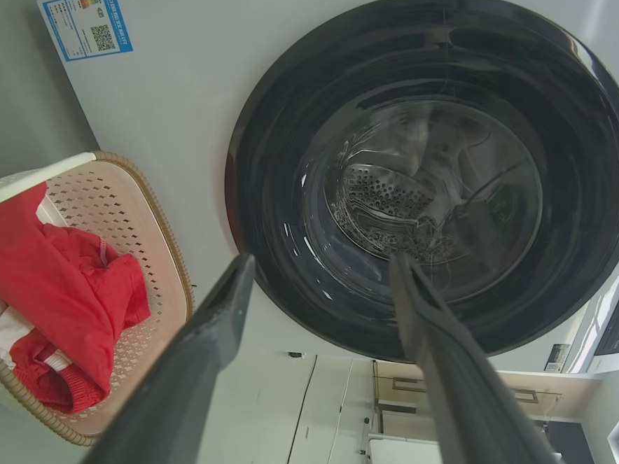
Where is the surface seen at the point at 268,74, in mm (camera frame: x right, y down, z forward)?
(-43, -169, 377)

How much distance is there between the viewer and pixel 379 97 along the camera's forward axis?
0.39 metres

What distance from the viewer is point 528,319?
0.44 m

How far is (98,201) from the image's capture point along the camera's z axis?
0.44 meters

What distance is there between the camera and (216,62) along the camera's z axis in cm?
40.8

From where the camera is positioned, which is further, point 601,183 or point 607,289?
point 607,289

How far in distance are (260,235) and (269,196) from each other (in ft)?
0.19

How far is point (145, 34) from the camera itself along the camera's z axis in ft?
1.34

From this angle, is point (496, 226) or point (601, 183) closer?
point (601, 183)

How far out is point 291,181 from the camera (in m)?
0.45

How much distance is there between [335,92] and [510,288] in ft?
1.12

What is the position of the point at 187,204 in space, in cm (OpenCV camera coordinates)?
(-18.0, -4.0, 51.4)

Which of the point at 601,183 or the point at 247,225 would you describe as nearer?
the point at 601,183

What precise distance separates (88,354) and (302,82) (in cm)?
38.2

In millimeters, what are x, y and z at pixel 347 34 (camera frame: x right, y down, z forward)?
(38, -195, 344)

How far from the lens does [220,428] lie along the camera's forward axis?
92.9cm

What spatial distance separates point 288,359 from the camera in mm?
1501

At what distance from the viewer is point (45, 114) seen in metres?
0.47

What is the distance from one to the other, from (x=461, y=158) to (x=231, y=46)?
30.3 centimetres

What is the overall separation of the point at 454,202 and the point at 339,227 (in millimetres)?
167

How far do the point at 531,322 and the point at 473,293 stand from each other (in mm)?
83
